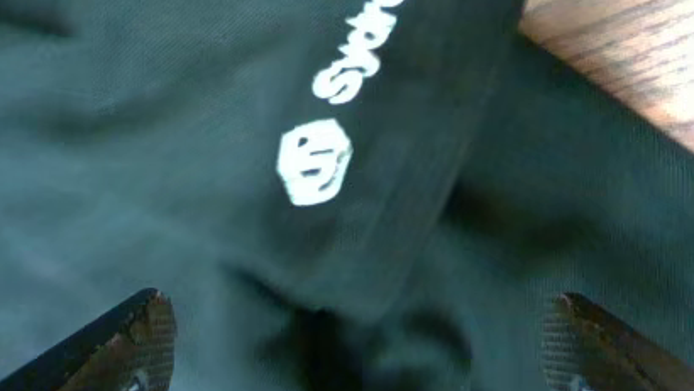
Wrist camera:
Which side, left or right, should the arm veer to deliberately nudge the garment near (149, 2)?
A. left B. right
A. left
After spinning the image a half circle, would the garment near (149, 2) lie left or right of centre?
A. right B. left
A. right
